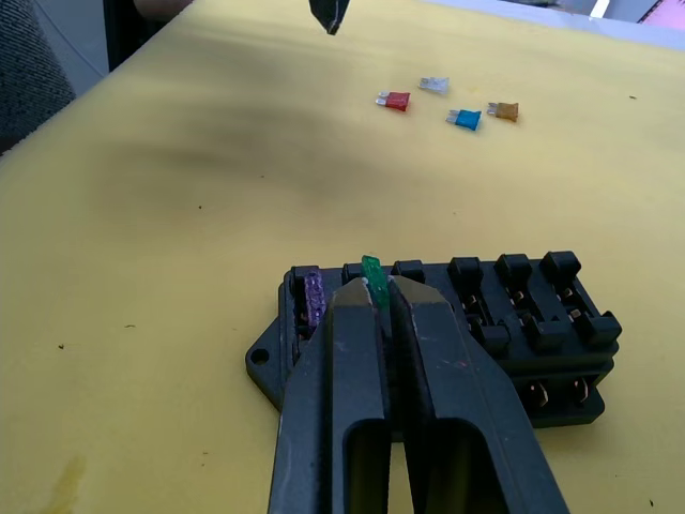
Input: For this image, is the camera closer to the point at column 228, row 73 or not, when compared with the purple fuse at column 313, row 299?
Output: No.
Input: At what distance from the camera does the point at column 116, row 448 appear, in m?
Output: 0.106 metres.
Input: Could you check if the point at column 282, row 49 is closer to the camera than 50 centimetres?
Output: Yes.
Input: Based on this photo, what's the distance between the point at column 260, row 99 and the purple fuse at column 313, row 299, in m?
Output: 0.162 metres.
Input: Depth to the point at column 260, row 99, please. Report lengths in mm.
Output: 248 millimetres.
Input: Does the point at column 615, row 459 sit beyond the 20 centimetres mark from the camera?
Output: No.
